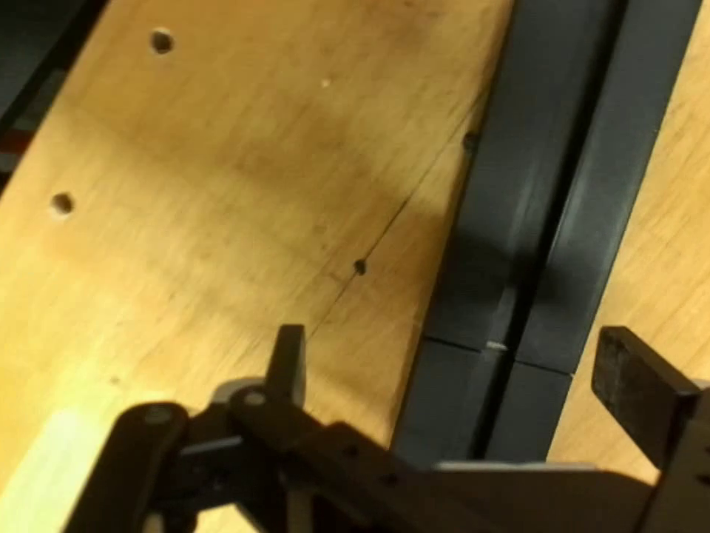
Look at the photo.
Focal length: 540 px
Which one is less deep in the scene, point <294, 483> or point <396, 133>? Point <294, 483>.
Could you estimate how far point <93, 404> is from the camera? No need to be exact. 25 cm.
Point <197, 452> and point <313, 69>: which one is nearer to the camera? Point <197, 452>.
